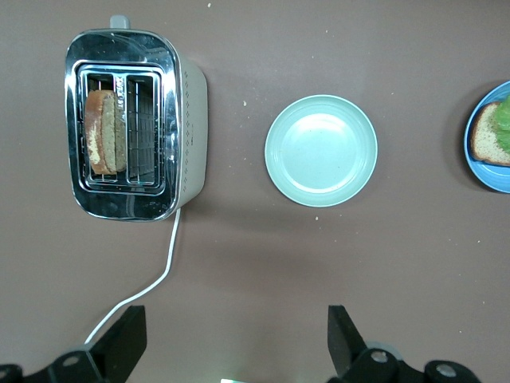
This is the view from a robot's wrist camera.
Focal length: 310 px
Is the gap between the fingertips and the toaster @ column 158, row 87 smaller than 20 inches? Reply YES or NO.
YES
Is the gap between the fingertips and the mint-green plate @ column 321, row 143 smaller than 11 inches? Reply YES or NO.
NO
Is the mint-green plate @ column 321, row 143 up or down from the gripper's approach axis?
up
